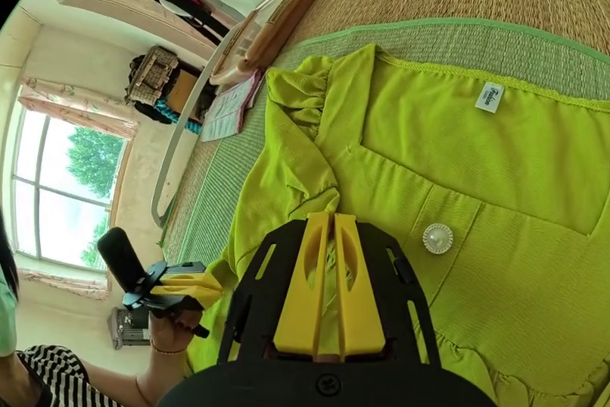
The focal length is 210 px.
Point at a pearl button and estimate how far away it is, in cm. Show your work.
Location: (437, 236)
Opposite edges: (438, 223), (438, 254)
Size in pixels = 254 − 223 = 31 px
Real size ≈ 2.5 cm
Depth = focal length × real size ÷ size in pixels = 210 × 2.5 ÷ 31 = 16.9 cm
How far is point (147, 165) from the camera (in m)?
2.57
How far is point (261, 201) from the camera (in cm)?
31.1
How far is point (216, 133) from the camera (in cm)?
62.5
